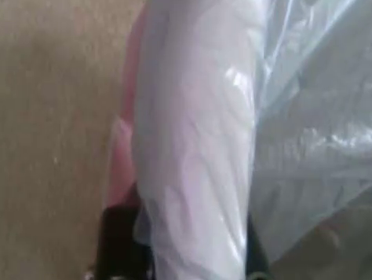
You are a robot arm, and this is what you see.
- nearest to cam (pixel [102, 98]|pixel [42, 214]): pixel [42, 214]
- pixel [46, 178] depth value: 11.9 inches
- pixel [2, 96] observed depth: 11.9 inches
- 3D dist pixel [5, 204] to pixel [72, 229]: 2.2 inches
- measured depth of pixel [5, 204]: 11.2 inches
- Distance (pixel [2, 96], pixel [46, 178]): 2.4 inches
